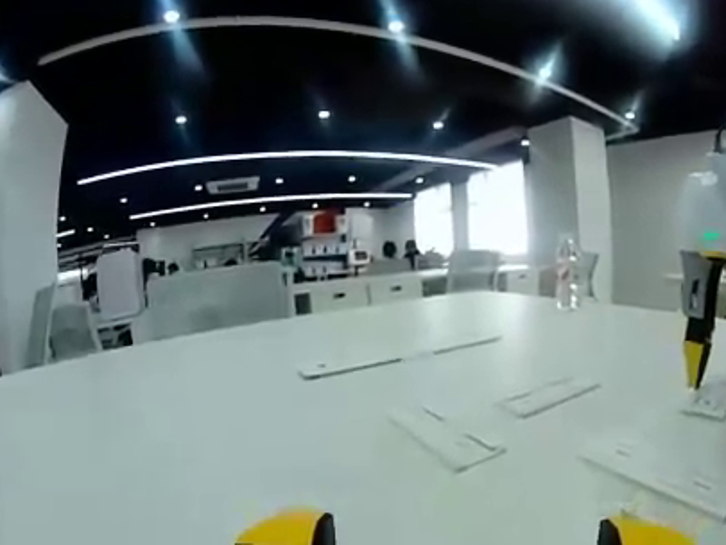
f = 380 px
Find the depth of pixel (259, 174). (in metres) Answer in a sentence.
It's 5.97 meters away.
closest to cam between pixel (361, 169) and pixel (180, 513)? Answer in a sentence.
Pixel (180, 513) is the nearer one.
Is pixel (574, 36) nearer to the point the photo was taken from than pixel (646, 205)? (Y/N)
Y
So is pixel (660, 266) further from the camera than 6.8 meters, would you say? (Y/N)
N
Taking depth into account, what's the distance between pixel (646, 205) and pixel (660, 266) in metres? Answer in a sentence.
That's roughly 0.87 meters.
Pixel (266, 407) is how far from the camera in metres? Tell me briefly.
About 0.36 meters from the camera.
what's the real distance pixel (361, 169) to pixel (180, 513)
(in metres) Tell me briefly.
Roughly 6.22 meters in a straight line.
